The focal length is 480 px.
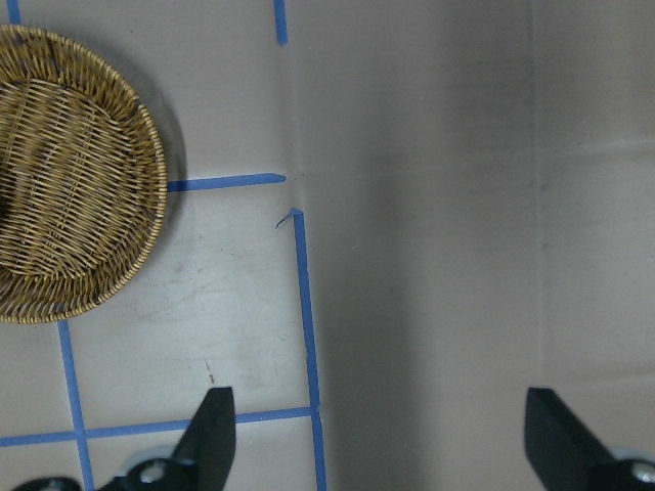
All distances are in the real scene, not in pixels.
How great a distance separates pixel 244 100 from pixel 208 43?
2.32 inches

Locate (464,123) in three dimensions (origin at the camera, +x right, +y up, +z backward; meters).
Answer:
(0.121, 0.116, -0.455)

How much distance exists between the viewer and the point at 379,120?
0.450m

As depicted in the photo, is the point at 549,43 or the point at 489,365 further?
the point at 489,365

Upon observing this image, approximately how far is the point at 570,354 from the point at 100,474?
49.9cm

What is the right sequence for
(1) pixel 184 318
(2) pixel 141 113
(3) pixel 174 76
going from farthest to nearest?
(1) pixel 184 318
(3) pixel 174 76
(2) pixel 141 113

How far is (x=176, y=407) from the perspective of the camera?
1.572ft

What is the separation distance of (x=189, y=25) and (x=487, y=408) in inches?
18.68

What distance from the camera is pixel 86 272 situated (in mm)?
449

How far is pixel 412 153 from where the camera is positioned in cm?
45.6

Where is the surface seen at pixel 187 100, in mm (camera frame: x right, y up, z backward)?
(-136, 133, -438)

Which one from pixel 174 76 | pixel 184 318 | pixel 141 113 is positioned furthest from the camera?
pixel 184 318

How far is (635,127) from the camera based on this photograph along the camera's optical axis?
46.4cm

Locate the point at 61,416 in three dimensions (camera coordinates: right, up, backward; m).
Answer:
(-0.273, -0.171, -0.474)

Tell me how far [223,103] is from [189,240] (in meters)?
0.132

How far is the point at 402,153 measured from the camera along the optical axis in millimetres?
456

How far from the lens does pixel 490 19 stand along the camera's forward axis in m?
0.442

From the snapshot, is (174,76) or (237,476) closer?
(174,76)

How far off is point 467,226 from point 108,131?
348 mm

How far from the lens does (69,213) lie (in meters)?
0.442

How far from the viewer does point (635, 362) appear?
0.503m

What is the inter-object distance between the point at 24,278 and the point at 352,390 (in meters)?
0.332
